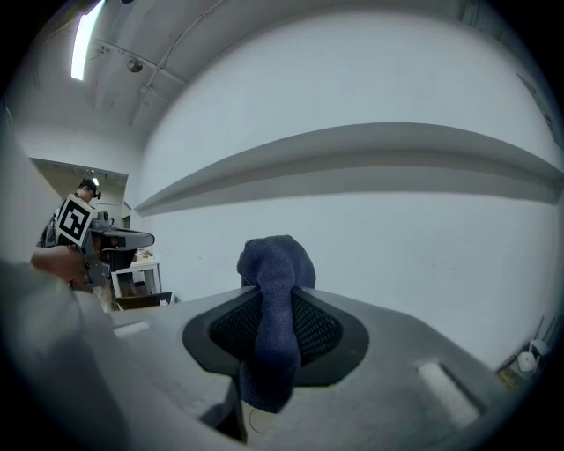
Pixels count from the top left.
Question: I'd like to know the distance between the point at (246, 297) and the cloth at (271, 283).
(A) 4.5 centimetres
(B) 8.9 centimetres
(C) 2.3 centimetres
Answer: C

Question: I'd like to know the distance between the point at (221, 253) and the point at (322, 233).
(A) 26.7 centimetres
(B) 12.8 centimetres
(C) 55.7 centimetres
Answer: C

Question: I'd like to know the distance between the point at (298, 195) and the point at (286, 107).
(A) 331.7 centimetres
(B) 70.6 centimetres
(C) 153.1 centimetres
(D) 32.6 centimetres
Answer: D

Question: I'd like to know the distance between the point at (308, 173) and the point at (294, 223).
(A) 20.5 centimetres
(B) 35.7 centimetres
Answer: A

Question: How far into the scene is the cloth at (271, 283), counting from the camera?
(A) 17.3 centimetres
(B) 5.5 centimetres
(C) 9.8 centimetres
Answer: C

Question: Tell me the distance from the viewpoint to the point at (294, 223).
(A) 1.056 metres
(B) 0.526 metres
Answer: B

